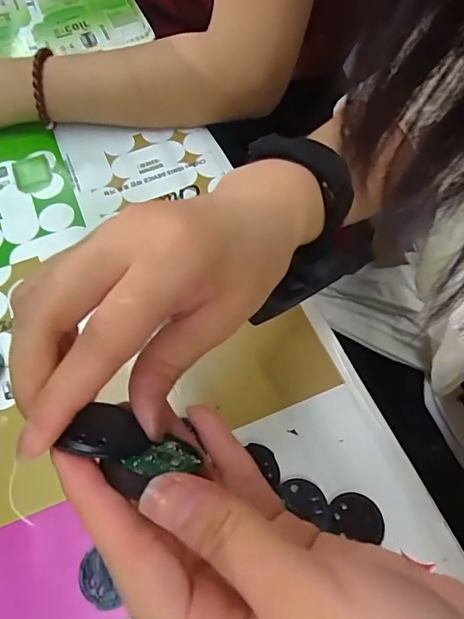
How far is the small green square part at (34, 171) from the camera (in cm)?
37.8
